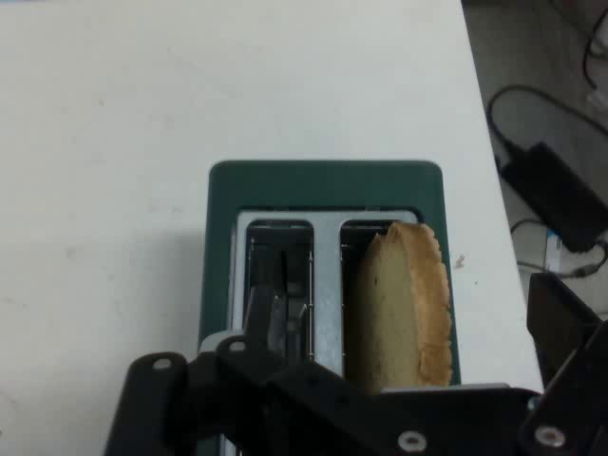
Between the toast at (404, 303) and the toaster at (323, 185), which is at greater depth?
The farther one is the toaster.
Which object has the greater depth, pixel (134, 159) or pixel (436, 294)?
It would be pixel (134, 159).
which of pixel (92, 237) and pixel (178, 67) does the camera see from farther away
Pixel (178, 67) is farther.
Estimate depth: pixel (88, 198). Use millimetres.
485 mm.
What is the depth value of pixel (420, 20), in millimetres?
Around 573 mm.
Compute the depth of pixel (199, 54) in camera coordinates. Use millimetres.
Around 549 mm.
